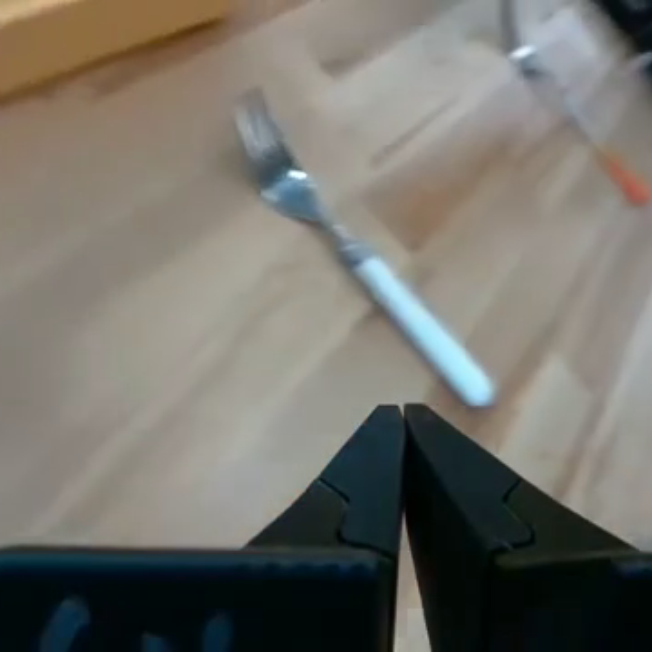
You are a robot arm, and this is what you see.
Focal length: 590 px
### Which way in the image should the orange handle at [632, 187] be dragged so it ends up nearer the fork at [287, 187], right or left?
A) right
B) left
B)

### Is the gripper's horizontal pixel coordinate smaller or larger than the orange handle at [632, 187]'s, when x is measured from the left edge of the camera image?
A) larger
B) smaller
B)

